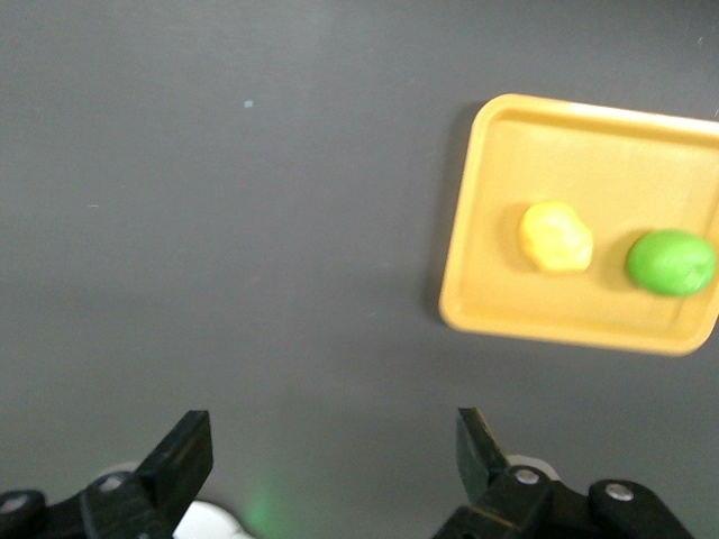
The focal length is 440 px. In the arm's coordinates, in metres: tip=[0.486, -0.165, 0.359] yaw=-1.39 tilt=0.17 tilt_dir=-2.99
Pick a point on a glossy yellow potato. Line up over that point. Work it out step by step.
Glossy yellow potato: pixel (555, 240)
Where the gripper would land: (355, 250)
Error right in the picture ~ 0.213 m
Error up in the picture ~ 0.017 m
Picture right, in the arm's axes = (cos(yaw), sin(yaw)) = (cos(-1.39), sin(-1.39)) = (0.180, -0.984)
Picture up, in the arm's axes = (-sin(yaw), cos(yaw)) = (0.984, 0.180)
Move = error right * picture right + error up * picture up = 0.213 * (0.180, -0.984) + 0.017 * (0.984, 0.180) = (0.055, -0.207) m
Target = tip + move = (0.486, -0.165) + (0.055, -0.207) = (0.541, -0.372) m
Length of the move = sqrt(0.055**2 + (-0.207)**2) = 0.214 m
Lined up to begin with (within 0.02 m)? 0.214 >= 0.02, so no
